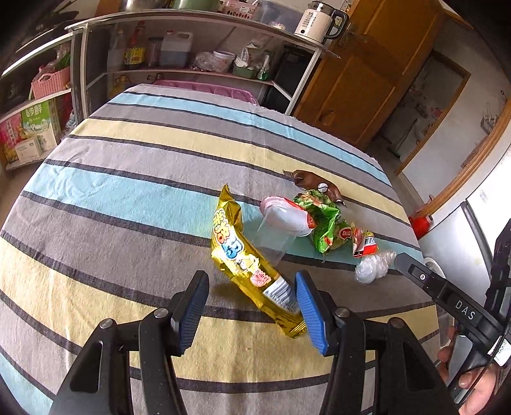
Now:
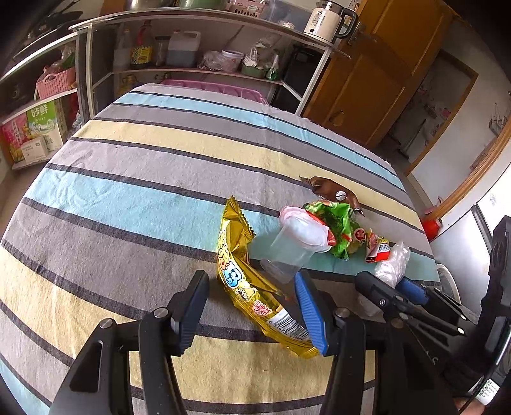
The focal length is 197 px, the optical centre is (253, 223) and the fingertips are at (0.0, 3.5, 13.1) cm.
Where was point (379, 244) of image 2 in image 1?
[364, 237]
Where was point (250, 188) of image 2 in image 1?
[235, 180]
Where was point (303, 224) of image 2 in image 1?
[283, 211]
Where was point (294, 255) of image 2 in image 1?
[279, 240]
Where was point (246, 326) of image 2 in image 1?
[229, 305]
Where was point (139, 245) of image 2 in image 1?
[132, 231]
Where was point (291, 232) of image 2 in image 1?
[273, 219]
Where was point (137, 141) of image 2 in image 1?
[131, 138]
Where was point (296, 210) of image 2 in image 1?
[275, 199]
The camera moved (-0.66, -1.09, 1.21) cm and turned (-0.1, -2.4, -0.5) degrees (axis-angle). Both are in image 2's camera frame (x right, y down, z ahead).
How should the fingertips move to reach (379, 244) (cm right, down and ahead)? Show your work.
In image 1: (364, 237)
Lens distortion: too large to triangulate
Depth by eye ≈ 15.3 cm
Right of the camera ≈ 11.6 cm
Down from the camera ≈ 1.9 cm
From the fingertips = (right, down, depth) - fingertips = (11.6, 1.9, 15.3) - (0.0, 3.5, 13.1) = (11.6, -1.6, 2.2) cm
Would the fingertips close on that exact spot? no
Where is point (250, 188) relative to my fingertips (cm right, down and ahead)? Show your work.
In image 1: (235, 180)
Lens distortion: small
Corrected for the turn = (235, 180) rotated by (0.1, 2.4, 0.5) degrees = (244, 180)
Disparity in y = 180 - 188 = -8 px, too small to triangulate
Depth by eye ≈ 18.3 cm
Right of the camera = (x - centre x) * depth / focal length = (250 - 253) * 18.3 / 197 = -0.3 cm
Down from the camera = (y - centre y) * depth / focal length = (188 - 223) * 18.3 / 197 = -3.3 cm
From the fingertips = (right, down, depth) - fingertips = (-0.3, -3.3, 18.3) - (0.0, 3.5, 13.1) = (-0.3, -6.8, 5.2) cm
Would the fingertips close on that exact spot? no
